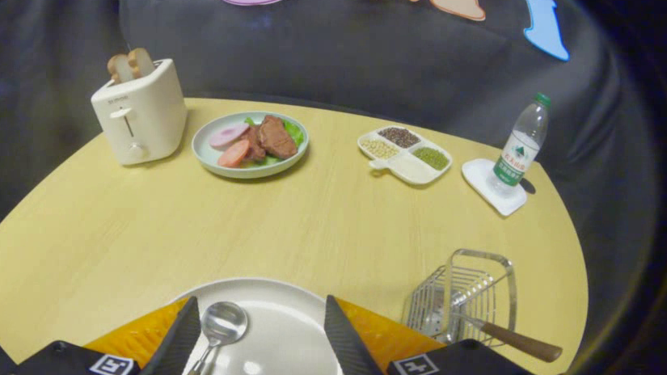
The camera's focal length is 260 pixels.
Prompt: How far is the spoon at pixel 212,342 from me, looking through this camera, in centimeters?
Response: The spoon at pixel 212,342 sits about 18.7 cm away.

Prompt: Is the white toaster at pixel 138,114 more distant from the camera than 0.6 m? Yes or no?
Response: No

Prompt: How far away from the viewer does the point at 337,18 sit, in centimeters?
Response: I'd estimate 50.3 cm.

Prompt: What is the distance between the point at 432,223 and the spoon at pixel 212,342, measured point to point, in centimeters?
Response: ~31.9 cm

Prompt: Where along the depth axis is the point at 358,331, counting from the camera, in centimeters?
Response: About 10.5 cm.

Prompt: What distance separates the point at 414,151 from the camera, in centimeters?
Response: Depth: 47.7 cm.

